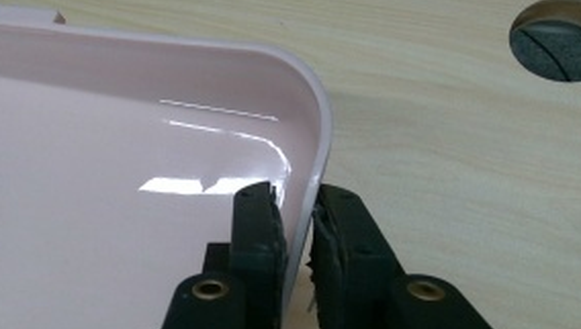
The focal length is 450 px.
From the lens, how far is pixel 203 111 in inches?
6.87

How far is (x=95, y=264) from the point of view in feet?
0.531

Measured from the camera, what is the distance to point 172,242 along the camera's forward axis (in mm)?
163

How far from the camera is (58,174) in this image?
175 millimetres

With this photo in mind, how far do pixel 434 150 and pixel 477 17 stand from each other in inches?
3.09

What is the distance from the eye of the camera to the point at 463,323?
62mm

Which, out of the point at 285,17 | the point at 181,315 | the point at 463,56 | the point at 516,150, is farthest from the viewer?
the point at 285,17

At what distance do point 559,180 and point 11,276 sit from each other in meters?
0.235

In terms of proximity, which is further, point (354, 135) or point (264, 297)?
point (354, 135)

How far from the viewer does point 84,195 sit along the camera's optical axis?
172mm

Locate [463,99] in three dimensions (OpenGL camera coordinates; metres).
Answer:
(0.084, 0.032, -0.228)

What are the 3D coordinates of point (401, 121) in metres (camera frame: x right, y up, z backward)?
(0.055, 0.021, -0.228)

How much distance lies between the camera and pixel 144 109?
0.589 ft

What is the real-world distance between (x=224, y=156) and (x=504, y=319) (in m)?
0.135

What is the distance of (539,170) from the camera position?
20.9cm

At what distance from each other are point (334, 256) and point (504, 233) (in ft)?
0.490

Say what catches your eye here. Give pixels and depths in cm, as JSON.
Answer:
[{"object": "lid", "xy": [25, 213], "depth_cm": 17.1}]

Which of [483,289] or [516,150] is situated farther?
[516,150]
